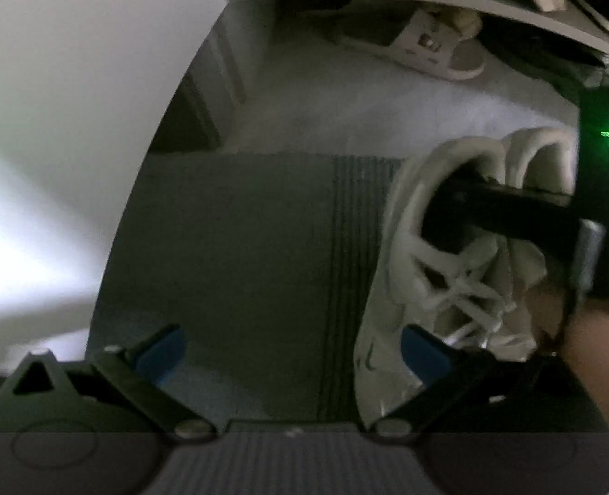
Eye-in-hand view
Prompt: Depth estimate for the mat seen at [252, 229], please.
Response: ~404mm

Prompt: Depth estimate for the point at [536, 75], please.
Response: ~458mm

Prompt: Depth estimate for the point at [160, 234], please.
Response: ~410mm

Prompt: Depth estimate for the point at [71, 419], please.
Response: ~52mm

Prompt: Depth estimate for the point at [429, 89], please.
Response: ~464mm

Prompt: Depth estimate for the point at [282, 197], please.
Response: ~417mm

